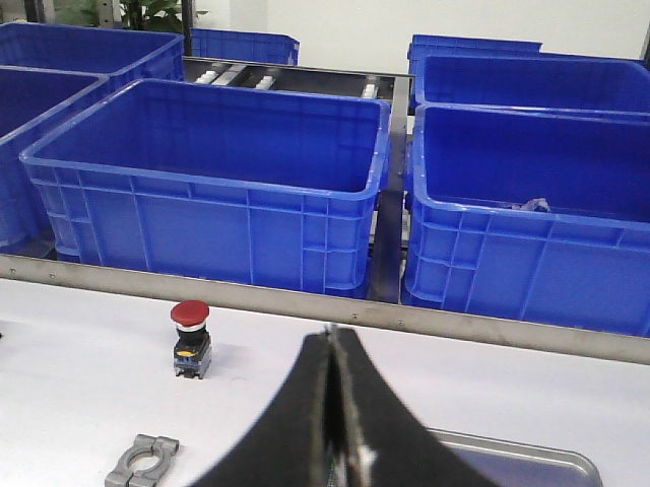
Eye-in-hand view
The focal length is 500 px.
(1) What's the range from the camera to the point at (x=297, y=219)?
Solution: The distance between the camera and the point at (x=297, y=219) comes out to 57.0 cm.
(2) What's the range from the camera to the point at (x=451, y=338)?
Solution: The distance between the camera and the point at (x=451, y=338) comes out to 61.0 cm.
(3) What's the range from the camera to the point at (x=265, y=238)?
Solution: The distance between the camera and the point at (x=265, y=238) comes out to 59.5 cm.
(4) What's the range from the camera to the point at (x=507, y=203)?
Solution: The distance between the camera and the point at (x=507, y=203) comes out to 82.9 cm.
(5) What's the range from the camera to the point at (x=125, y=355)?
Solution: The distance between the camera and the point at (x=125, y=355) comes out to 55.4 cm.
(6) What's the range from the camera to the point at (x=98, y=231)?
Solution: The distance between the camera and the point at (x=98, y=231) comes out to 63.2 cm.
